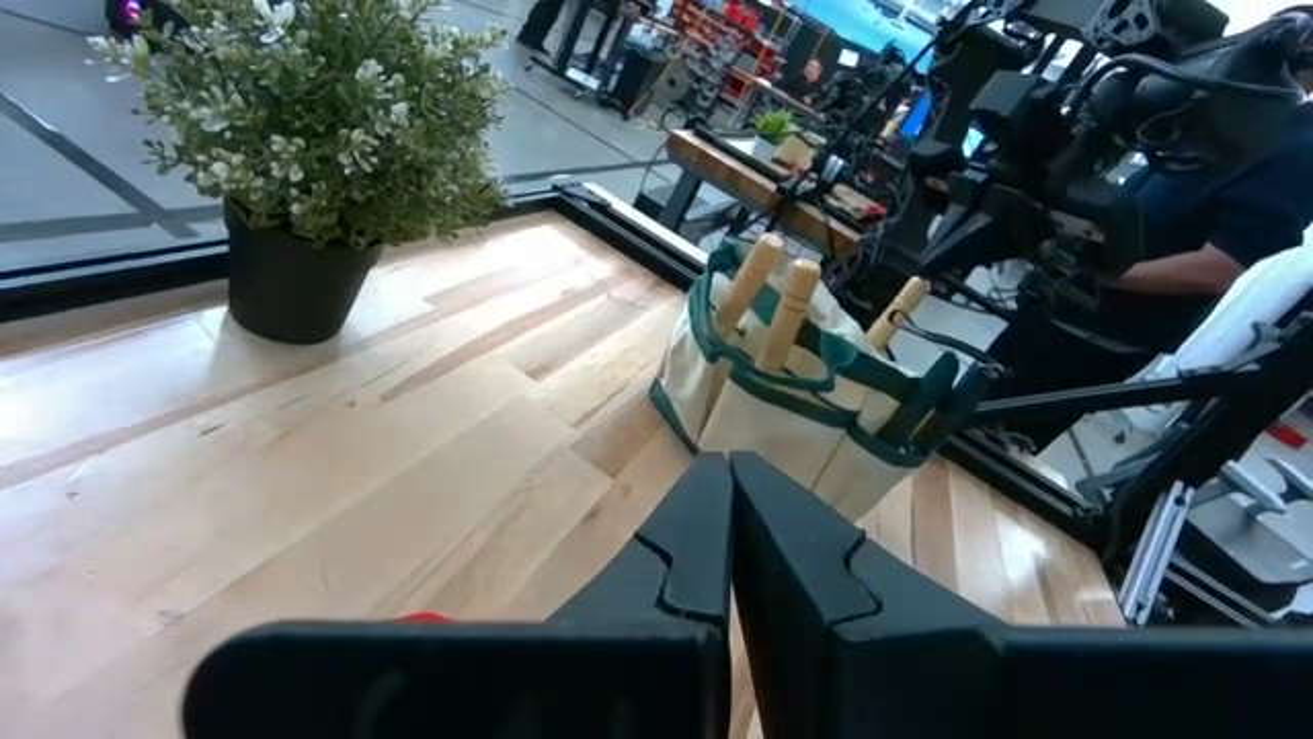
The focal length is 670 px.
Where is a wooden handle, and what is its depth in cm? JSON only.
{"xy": [794, 298], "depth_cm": 40.1}
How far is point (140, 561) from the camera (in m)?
0.26
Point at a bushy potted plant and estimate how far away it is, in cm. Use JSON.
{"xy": [321, 99], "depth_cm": 30.5}
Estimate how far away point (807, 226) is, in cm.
180.7
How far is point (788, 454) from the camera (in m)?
0.45
